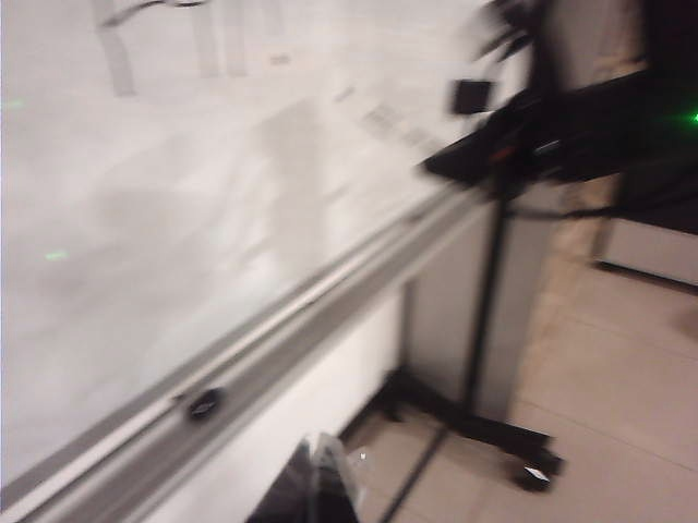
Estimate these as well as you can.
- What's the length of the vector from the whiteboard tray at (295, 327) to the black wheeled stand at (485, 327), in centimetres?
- 95.9cm
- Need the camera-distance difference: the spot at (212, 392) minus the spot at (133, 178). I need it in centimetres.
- 11.9cm
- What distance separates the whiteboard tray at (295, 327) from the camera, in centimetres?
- 56.9cm
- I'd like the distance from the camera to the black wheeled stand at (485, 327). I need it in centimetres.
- 141.6cm
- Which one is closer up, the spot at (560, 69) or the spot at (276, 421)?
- the spot at (560, 69)
